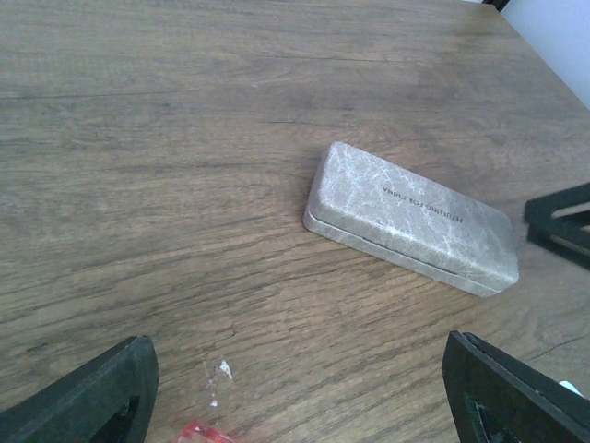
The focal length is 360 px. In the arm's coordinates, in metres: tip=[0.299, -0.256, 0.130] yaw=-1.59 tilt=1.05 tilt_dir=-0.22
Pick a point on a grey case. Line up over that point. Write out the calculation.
Grey case: at (373, 207)
Going straight down, the gripper lands at: (227, 409)
Gap right in the picture ≈ 0.082 m
Gap up in the picture ≈ 0.124 m
Picture right, in the arm's axes = (cos(yaw), sin(yaw)) = (cos(-1.59), sin(-1.59)) = (-0.019, -1.000)
Picture up, in the arm's axes = (-sin(yaw), cos(yaw)) = (1.000, -0.019)
Move = gap right · picture right + gap up · picture up = 0.082 · (-0.019, -1.000) + 0.124 · (1.000, -0.019) = (0.122, -0.084) m
Target = tip + move = (0.299, -0.256) + (0.122, -0.084) = (0.421, -0.340) m
Distance to move = √(0.122² + (-0.084)²) = 0.148 m
Lined up already (within 0.02 m)? 0.148 ≥ 0.02, so no
